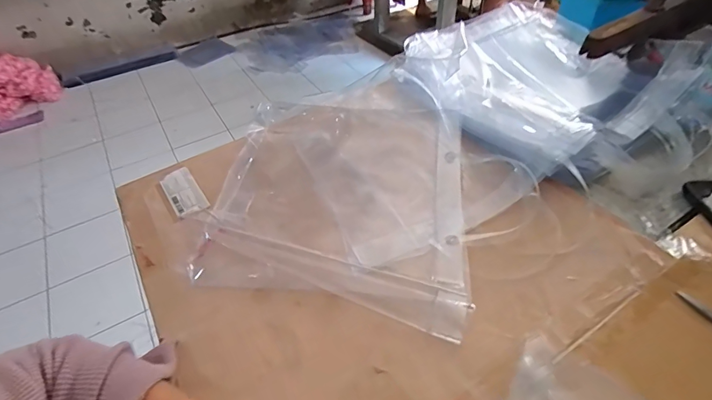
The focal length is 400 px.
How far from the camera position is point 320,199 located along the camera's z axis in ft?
1.540

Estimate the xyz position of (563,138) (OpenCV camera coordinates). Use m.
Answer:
(0.231, -0.068, 0.444)

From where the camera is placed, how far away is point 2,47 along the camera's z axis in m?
2.143

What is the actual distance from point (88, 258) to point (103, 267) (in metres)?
0.084

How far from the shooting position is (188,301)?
1.324 ft

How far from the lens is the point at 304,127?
543 mm

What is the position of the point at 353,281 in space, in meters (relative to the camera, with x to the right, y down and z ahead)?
(-0.002, 0.079, 0.383)

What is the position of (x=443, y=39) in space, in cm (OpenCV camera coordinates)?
(13.8, -25.4, 63.2)

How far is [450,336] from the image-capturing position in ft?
1.143

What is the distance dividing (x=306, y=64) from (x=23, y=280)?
6.204 feet

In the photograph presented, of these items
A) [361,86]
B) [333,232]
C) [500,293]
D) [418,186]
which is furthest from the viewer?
[361,86]

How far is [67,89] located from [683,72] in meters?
2.875

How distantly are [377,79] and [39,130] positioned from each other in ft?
7.329

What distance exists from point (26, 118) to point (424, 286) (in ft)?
8.768

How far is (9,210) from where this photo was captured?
162.9 centimetres

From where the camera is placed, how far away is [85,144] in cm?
202.3

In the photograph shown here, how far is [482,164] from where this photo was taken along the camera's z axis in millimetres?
483

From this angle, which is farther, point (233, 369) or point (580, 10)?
point (580, 10)

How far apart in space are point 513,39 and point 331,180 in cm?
42.9

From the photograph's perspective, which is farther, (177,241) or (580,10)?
(580,10)

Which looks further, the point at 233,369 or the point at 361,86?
the point at 361,86

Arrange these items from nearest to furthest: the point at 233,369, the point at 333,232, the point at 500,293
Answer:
the point at 233,369, the point at 500,293, the point at 333,232

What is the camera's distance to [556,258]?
0.402m
